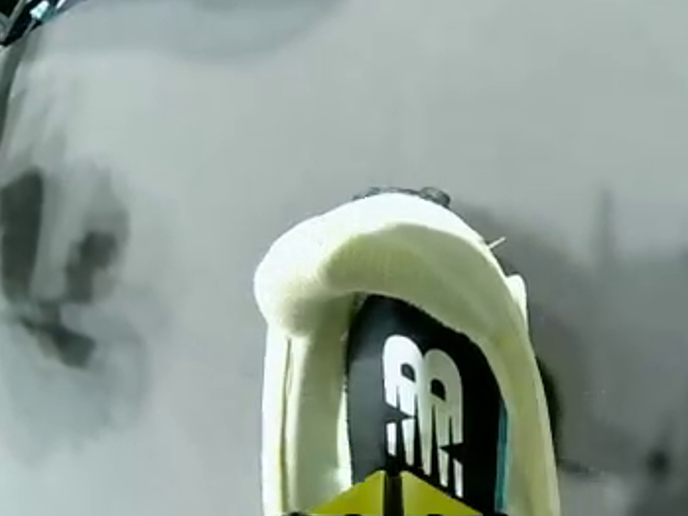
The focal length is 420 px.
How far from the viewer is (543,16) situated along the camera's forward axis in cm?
19.4

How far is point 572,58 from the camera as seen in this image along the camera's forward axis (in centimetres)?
18.6

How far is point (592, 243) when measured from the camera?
167mm

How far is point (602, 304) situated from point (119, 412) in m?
0.27

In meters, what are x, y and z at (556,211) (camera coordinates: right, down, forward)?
(0.096, -0.024, 0.174)

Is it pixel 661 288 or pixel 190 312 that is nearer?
pixel 661 288

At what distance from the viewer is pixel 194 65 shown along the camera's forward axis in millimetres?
244

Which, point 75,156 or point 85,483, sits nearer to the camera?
point 85,483

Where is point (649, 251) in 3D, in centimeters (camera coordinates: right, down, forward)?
(14.2, -0.9, 15.9)

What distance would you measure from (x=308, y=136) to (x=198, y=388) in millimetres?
141

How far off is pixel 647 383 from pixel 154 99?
0.33m

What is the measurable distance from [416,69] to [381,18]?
0.05 meters

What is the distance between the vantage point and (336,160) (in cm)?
20.4

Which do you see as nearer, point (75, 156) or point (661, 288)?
point (661, 288)

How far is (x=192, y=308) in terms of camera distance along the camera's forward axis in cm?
21.0

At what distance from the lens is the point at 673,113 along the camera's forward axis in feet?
0.55

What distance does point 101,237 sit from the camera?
9.31 inches

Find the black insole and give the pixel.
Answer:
[424, 414]
